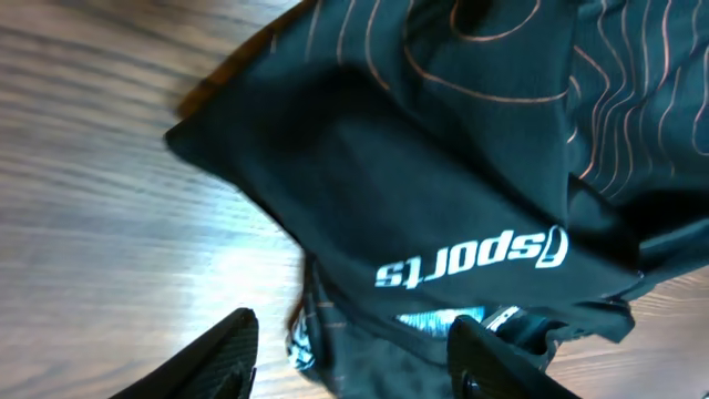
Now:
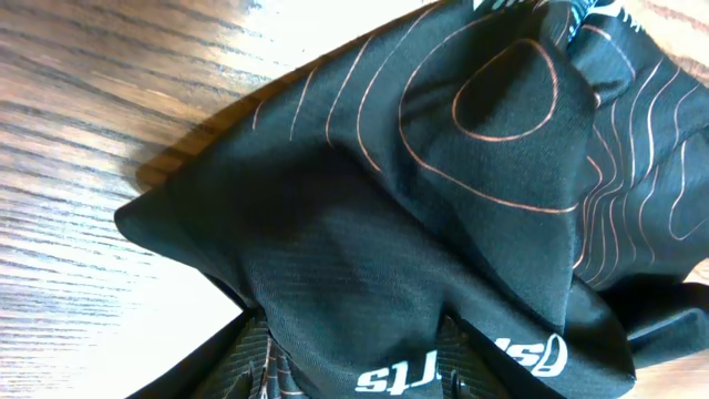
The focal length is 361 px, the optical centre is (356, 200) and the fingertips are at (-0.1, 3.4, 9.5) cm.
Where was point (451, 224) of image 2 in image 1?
[454, 129]
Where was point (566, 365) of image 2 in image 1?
[567, 254]
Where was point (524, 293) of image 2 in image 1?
[524, 187]
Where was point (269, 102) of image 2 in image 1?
[285, 29]
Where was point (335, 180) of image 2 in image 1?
[347, 96]
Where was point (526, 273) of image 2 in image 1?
[524, 167]
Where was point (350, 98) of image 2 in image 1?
[357, 22]
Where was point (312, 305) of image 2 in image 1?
[330, 207]
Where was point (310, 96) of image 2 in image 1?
[321, 22]
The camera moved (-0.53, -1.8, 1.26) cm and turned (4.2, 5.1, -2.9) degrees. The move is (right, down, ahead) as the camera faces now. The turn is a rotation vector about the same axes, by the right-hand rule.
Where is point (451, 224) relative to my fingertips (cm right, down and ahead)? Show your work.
Same point in image 1: (454, 129)
Lens distortion: small
Corrected for the turn = (454, 129) rotated by (-4.2, -5.1, 2.9) degrees = (422, 161)
Parallax in y = 161 - 224 = -63 px
Pixels from centre = 161 - 200 = -39 px
Depth = (focal length · move down - pixels from centre · move ahead) / parallax = (361 · (-1.8) - (-39) · 1.26) / (-63) = (-649.8 - (-49.14)) / (-63) = -600.66 / (-63) = 9.5 cm
Right of the camera = (x - centre x) · depth / focal length = (451 - 356) · 9.5 / 361 = 2.5 cm
Down from the camera = (y - centre y) · depth / focal length = (224 - 200) · 9.5 / 361 = 0.6 cm
Offset = (right, down, depth) - fingertips = (2.5, 0.6, 9.5) - (-0.1, 3.4, 9.5) = (2.6, -2.8, 0.0) cm
Would closing now pinch that exact spot? no
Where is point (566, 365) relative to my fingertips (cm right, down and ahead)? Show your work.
Same point in image 1: (567, 254)
Lens distortion: small
Corrected for the turn = (567, 254) rotated by (-4.2, -5.1, 2.9) degrees = (525, 288)
Parallax in y = 288 - 365 = -77 px
Pixels from centre = 288 - 200 = 88 px
Depth = (focal length · move down - pixels from centre · move ahead) / parallax = (361 · (-1.8) - 88 · 1.26) / (-77) = (-649.8 - 110.88) / (-77) = -760.68 / (-77) = 9.9 cm
Right of the camera = (x - centre x) · depth / focal length = (566 - 356) · 9.9 / 361 = 5.8 cm
Down from the camera = (y - centre y) · depth / focal length = (365 - 200) · 9.9 / 361 = 4.5 cm
Offset = (right, down, depth) - fingertips = (5.8, 4.5, 9.9) - (-0.1, 3.4, 9.5) = (5.9, 1.1, 0.4) cm
Would closing now pinch that exact spot? no
